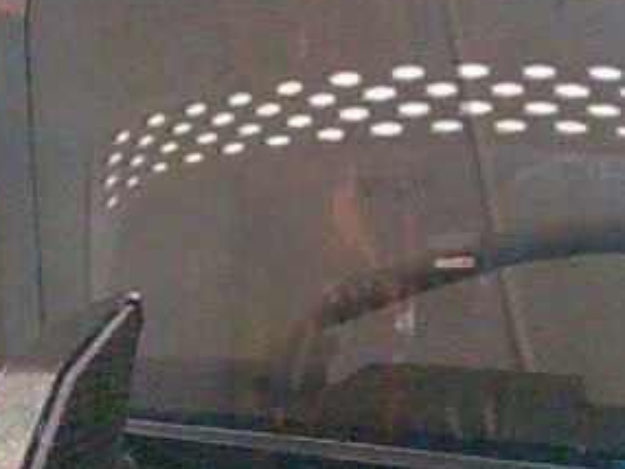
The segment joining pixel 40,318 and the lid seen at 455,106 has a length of 21 centimetres.
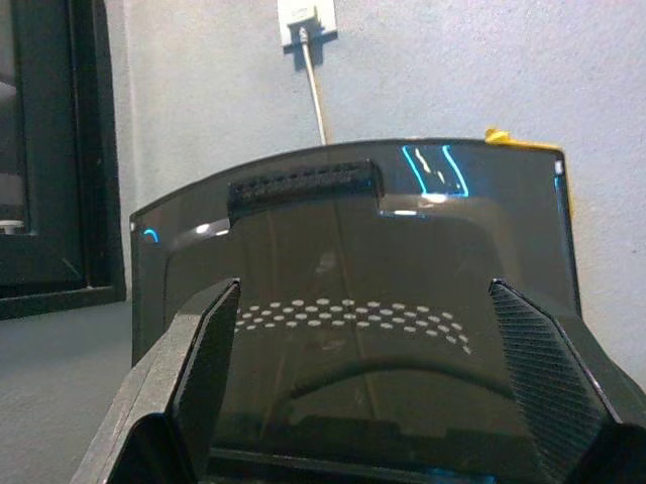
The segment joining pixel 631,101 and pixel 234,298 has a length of 49 centimetres.
